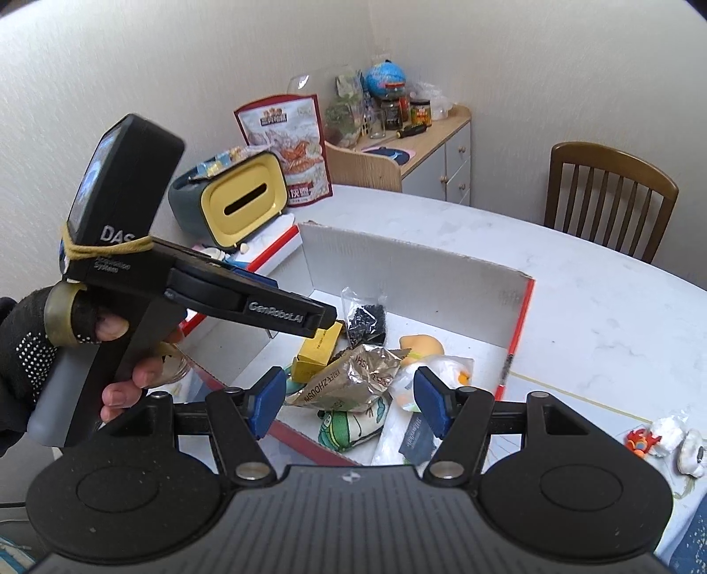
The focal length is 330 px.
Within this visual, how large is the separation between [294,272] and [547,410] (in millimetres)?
374

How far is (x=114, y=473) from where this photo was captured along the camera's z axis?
0.046 metres

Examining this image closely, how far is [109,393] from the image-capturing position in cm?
13.8

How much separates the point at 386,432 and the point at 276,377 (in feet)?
0.597

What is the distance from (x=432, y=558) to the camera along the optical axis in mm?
36

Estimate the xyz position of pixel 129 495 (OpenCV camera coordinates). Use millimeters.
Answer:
(-40, 35, 42)

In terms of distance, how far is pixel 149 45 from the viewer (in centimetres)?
41.5

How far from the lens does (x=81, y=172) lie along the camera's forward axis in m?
0.422

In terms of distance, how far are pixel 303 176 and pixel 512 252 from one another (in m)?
0.422

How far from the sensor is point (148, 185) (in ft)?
0.360

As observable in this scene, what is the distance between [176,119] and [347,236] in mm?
488

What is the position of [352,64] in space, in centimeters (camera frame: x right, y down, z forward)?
(0.6, -77.1, 90.3)

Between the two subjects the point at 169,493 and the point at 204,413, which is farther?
the point at 204,413

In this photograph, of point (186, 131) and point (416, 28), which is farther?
point (416, 28)

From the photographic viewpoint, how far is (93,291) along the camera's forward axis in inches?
4.57

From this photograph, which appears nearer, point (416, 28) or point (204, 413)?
point (204, 413)

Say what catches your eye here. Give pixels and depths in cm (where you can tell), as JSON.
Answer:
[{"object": "green-patterned pouch", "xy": [349, 426], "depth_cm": 27.7}, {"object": "black dotted glove", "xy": [53, 353]}]

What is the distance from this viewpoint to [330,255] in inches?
16.32
